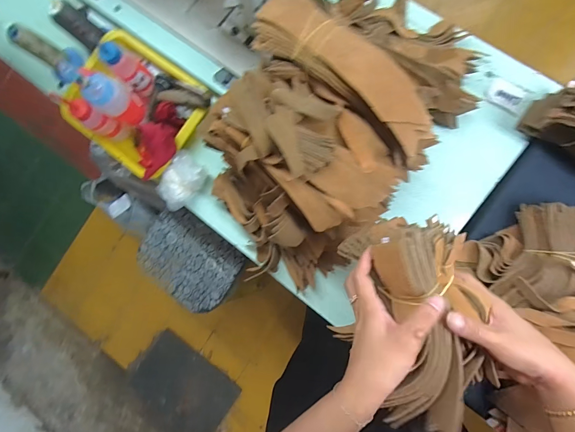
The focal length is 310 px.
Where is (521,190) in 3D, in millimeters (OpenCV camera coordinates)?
(363, -40, 484)

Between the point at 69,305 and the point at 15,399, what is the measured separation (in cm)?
49.7

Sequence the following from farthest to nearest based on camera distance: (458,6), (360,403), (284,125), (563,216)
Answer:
1. (458,6)
2. (563,216)
3. (284,125)
4. (360,403)

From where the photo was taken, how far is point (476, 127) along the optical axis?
0.514 metres

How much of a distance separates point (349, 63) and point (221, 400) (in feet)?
4.647

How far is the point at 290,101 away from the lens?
1.143 ft

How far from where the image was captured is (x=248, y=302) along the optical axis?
135.5 centimetres

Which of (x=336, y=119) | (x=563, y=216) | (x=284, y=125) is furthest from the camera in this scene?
(x=563, y=216)

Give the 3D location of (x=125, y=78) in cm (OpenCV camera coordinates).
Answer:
(-28.3, -24.0, 54.4)

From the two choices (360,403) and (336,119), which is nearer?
(360,403)

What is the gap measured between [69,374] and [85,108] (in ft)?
4.733

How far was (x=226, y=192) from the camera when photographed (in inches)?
20.08

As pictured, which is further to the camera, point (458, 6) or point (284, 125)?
point (458, 6)

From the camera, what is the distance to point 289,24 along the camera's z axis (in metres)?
0.341

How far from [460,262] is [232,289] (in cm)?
51.8

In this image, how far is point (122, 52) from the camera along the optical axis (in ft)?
1.701

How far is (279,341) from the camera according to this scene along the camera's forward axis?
53.53 inches

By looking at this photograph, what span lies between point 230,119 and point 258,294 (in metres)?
1.103

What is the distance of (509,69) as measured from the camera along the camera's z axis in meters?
0.508

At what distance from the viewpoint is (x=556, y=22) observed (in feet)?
3.838

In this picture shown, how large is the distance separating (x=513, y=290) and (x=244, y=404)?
123.2cm

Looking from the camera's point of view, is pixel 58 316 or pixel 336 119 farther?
pixel 58 316

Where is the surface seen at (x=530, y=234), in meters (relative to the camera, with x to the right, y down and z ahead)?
(0.350, 0.026, 0.448)
